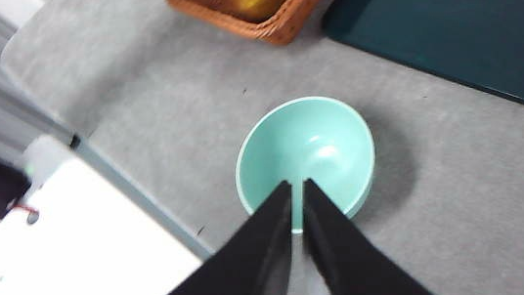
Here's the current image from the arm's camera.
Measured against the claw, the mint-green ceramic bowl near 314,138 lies right.
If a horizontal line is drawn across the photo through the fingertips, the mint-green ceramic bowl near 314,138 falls above it.
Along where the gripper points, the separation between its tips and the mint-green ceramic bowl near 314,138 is 26.0 centimetres.
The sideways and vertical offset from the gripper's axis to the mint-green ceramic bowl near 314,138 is 1.7 centimetres to the right and 11.9 centimetres down.
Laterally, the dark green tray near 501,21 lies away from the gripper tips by 19.4 centimetres to the right.
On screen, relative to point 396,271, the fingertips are higher.
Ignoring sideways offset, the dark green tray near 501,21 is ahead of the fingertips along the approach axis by 30.8 centimetres.
